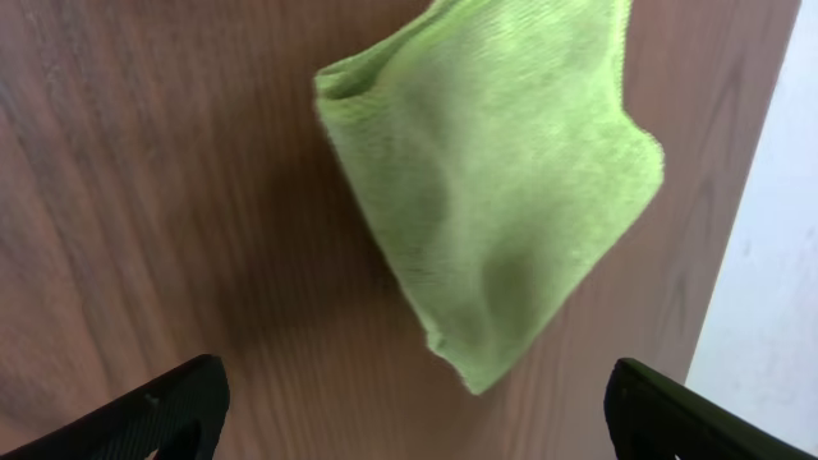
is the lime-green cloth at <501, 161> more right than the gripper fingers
Yes.
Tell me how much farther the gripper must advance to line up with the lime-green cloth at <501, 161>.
~9.6 centimeters.
